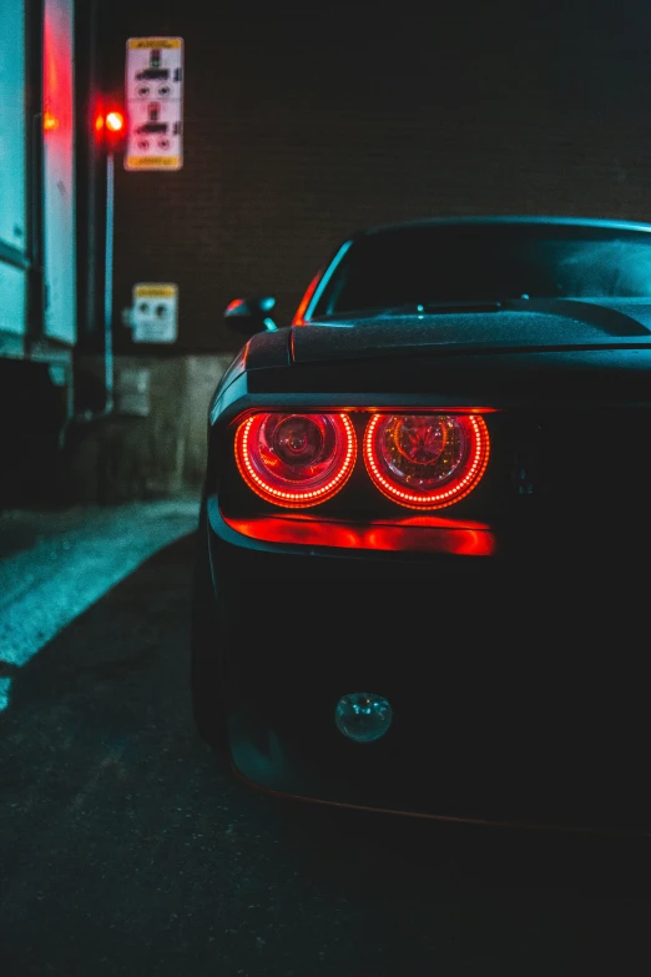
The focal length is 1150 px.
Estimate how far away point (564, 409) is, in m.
1.667
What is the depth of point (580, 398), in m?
1.666
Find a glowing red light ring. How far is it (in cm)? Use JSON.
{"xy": [437, 494], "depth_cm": 172.1}
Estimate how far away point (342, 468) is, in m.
1.748
